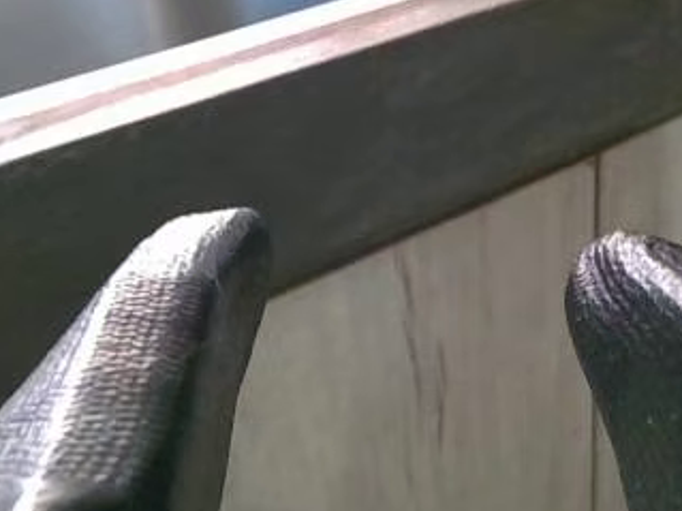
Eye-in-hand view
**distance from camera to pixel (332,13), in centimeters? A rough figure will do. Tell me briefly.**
The range from the camera to pixel (332,13) is 33 cm.

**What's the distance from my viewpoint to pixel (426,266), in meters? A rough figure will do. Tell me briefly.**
Pixel (426,266) has a depth from the camera of 0.37 m.

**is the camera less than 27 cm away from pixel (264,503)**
No.

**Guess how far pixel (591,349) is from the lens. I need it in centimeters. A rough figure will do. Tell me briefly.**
In this image, the depth of pixel (591,349) is roughly 10 cm.

